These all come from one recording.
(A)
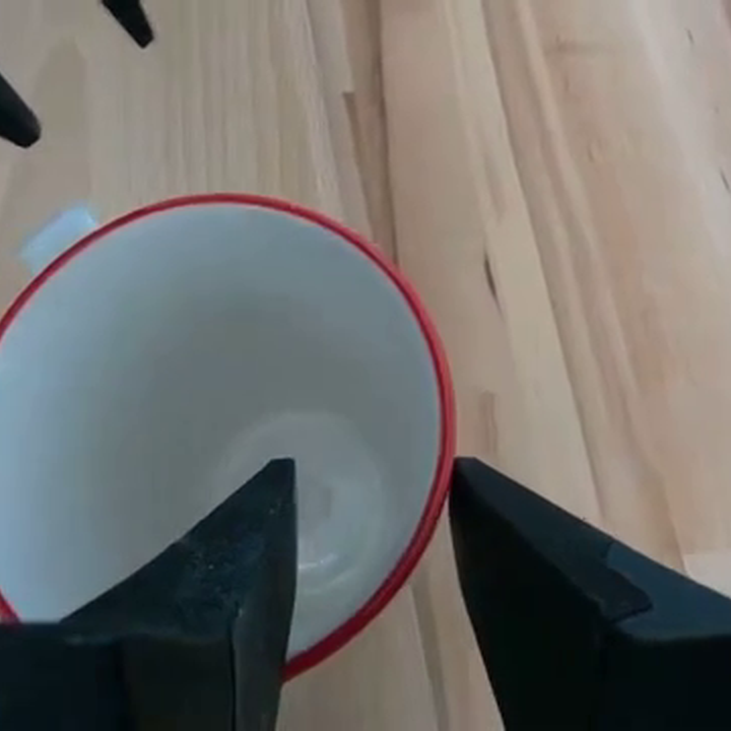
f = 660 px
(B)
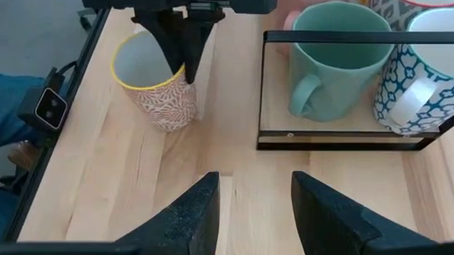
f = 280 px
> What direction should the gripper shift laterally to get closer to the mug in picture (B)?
right
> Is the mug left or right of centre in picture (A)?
left
